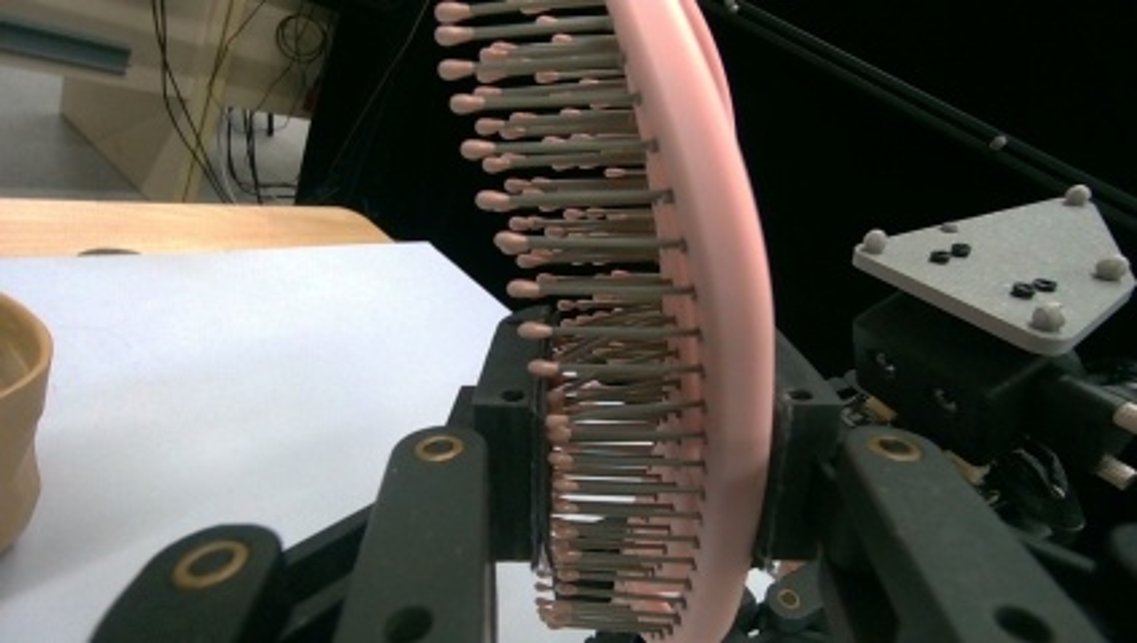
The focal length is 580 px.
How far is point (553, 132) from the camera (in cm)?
8.7
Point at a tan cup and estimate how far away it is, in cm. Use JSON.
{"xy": [14, 413], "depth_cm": 16.3}
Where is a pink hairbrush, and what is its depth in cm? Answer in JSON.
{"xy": [671, 322], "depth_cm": 8.5}
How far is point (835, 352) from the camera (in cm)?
104.1
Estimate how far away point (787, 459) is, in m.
0.08
